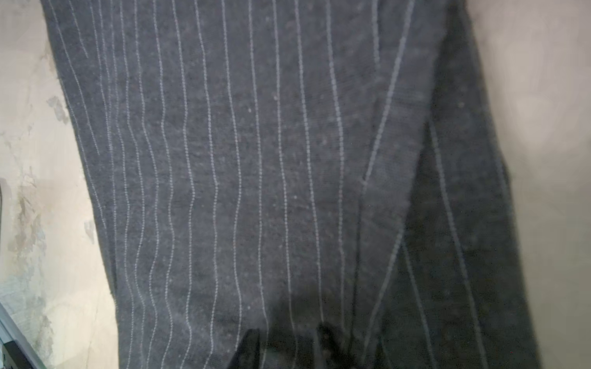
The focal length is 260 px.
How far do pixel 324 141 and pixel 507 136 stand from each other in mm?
47

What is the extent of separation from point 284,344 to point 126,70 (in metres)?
0.13

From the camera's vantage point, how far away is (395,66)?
2.83 inches

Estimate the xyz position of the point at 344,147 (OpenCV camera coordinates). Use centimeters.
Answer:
(1.5, -1.0, 8.1)

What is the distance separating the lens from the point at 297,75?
0.08 metres

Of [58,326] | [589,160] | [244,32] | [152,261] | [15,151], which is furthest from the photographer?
[15,151]

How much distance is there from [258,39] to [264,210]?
0.178ft

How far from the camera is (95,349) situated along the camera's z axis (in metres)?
0.20

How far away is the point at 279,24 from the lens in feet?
0.27

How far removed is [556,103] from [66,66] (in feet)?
0.72

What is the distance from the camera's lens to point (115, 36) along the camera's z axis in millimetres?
124

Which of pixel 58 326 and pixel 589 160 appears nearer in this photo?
pixel 589 160

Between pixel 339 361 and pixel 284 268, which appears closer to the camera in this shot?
pixel 339 361

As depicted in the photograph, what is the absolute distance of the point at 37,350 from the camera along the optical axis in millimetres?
276

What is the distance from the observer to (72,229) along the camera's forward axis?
20.6 cm

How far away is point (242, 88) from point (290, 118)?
0.02 metres

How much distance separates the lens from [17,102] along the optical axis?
0.25 m

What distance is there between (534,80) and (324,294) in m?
0.08

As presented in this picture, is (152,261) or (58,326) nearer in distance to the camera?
(152,261)

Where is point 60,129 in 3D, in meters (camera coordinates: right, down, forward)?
(-0.187, -0.041, 0.206)

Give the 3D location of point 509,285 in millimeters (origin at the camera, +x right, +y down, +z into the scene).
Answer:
(59, 26, 74)

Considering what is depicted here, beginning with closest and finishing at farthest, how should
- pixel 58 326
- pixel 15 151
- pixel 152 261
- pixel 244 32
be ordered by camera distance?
pixel 244 32, pixel 152 261, pixel 58 326, pixel 15 151

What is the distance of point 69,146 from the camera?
0.20m
